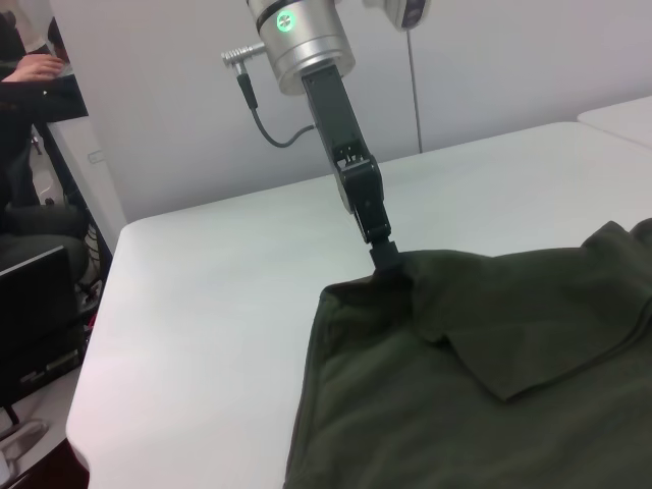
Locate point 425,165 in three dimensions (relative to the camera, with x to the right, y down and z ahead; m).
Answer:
(0.114, -0.098, 0.754)

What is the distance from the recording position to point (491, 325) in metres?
0.42

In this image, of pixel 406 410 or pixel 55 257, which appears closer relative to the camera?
pixel 406 410

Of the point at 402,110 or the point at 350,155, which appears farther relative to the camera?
the point at 402,110

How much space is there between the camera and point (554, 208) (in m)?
0.58

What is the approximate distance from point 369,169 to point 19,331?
570 millimetres

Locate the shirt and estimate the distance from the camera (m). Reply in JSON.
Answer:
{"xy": [490, 387], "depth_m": 0.368}

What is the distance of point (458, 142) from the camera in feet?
2.68

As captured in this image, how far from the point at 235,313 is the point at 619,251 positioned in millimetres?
296

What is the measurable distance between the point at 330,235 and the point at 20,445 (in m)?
0.46

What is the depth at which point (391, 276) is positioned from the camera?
1.496 feet

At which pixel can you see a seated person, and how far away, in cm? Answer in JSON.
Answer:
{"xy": [31, 83], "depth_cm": 163.0}

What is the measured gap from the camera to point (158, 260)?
634 millimetres

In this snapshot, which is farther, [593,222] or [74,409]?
[593,222]

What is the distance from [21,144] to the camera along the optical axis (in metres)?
1.69

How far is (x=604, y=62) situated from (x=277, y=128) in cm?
43.9

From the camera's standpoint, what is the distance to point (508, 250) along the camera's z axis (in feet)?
1.71

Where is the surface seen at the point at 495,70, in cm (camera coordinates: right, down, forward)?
(20.8, -22.3, 79.1)

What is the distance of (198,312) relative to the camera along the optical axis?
0.52 meters
